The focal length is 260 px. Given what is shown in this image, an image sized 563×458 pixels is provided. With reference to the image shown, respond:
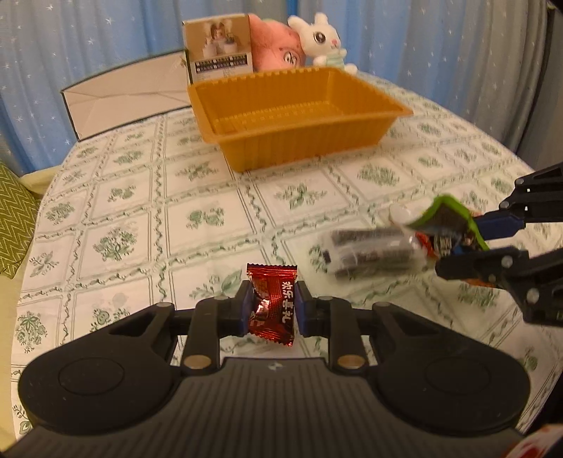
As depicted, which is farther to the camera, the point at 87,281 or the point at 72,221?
the point at 72,221

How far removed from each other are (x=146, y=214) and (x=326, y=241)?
187 mm

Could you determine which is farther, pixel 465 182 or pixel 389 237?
pixel 465 182

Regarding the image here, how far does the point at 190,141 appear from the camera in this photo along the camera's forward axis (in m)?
0.365

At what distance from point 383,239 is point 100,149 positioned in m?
0.461

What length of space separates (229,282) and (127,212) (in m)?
0.157

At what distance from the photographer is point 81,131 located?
0.412 metres

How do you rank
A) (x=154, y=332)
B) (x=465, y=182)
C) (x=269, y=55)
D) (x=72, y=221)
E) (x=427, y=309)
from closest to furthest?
(x=154, y=332), (x=427, y=309), (x=72, y=221), (x=465, y=182), (x=269, y=55)

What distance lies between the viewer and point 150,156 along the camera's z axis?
1.124ft

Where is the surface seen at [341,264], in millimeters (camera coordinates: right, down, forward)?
(49, 30, 188)

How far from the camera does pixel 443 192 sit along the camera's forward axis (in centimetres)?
27.1

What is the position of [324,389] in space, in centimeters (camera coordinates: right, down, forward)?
(1.1, 3.8, 5.1)

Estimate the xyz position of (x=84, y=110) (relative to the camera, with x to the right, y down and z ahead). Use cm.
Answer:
(-38.4, -22.6, 39.2)

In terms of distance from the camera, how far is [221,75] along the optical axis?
1.590 feet

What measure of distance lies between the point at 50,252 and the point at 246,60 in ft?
1.638

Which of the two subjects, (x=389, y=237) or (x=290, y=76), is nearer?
(x=389, y=237)

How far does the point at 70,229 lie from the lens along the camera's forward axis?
0.804ft

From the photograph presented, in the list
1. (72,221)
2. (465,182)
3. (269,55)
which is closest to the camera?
(72,221)

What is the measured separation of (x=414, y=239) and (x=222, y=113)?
34.4 cm

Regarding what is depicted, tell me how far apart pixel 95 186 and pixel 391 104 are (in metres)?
0.430

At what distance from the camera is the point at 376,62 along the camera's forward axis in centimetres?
76.5

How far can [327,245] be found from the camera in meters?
0.209

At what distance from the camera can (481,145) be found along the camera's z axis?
36.6cm
